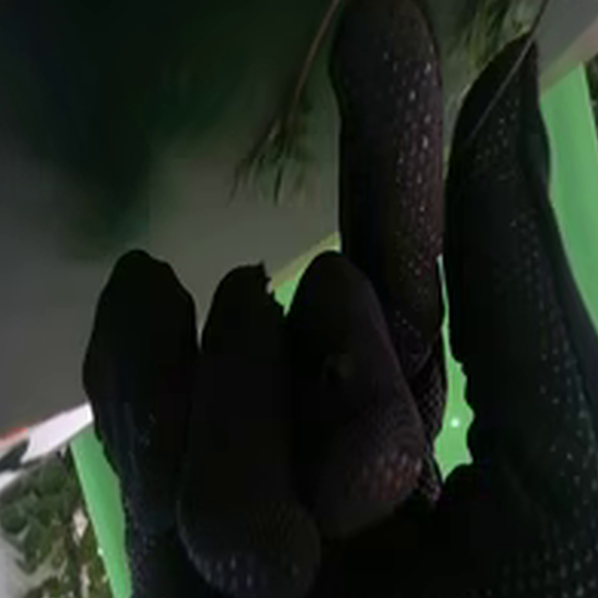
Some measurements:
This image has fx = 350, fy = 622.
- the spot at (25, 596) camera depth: 248 cm
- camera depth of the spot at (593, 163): 116 cm
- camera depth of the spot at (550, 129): 116 cm
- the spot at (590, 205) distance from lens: 116 cm
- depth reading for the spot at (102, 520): 132 cm
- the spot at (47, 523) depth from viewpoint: 255 cm
